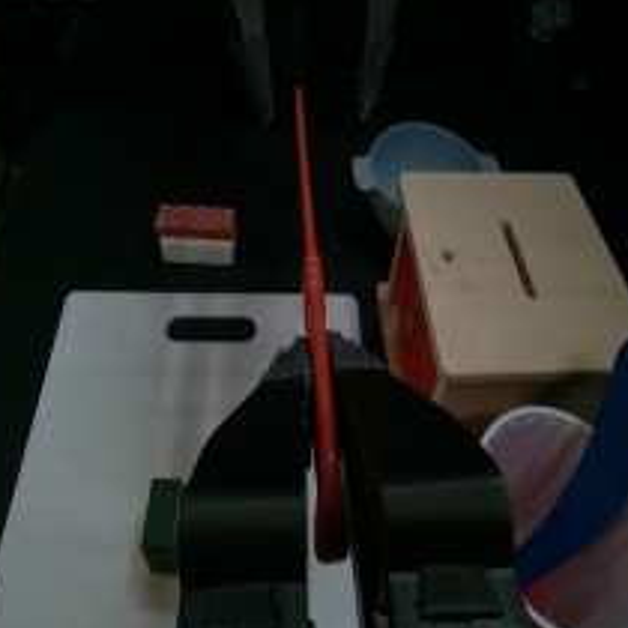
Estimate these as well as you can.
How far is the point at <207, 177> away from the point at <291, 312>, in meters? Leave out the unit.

0.174

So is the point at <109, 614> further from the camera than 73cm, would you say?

no

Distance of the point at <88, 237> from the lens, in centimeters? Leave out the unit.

46.0

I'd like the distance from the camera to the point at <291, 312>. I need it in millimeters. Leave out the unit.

434

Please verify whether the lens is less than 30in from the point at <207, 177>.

yes

